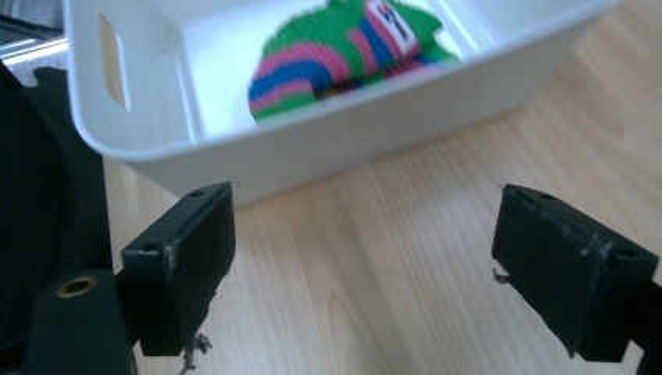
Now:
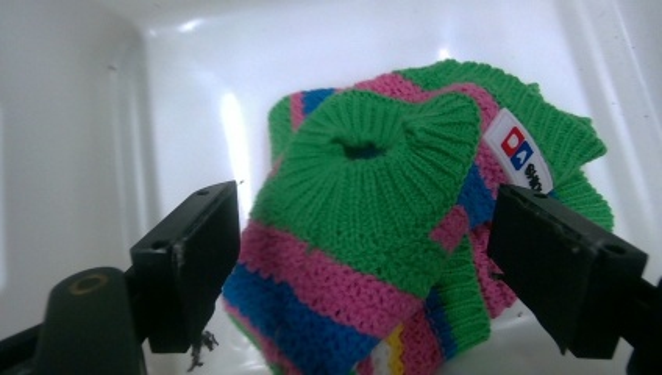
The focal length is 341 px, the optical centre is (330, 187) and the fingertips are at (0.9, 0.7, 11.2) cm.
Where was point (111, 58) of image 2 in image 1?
[164, 44]
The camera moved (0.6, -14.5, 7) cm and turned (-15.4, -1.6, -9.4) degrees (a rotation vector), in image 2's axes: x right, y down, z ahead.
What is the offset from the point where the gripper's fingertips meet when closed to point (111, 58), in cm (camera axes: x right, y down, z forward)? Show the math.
In image 1: (164, 44)
Lens distortion: small
Corrected for the turn = (164, 44) rotated by (15.4, 1.6, 9.4) degrees = (185, -109)
Disparity in y = -109 - 58 = -167 px
Pixels from centre = -109 - 187 = -296 px
Depth = (focal length × move down - pixels from centre × move ahead) / disparity = (341 × (-14.5) - (-296) × 7) / (-167) = (-4944.5 - (-2072)) / (-167) = -2872.5 / (-167) = 17.2 cm
Right of the camera ≈ -11.2 cm
Down from the camera ≈ -6.6 cm
Offset = (right, down, depth) - fingertips = (-11.2, -6.6, 17.2) - (0.9, 0.7, 11.2) = (-12.1, -7.3, 6.0) cm
Would closing now pinch that exact spot? no
